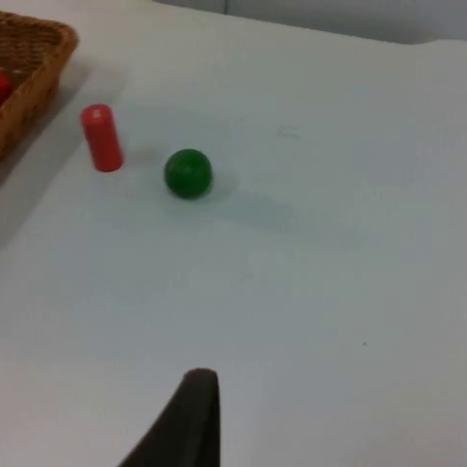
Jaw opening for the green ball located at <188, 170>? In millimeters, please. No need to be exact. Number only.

44

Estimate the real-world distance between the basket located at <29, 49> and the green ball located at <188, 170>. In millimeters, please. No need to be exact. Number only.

275

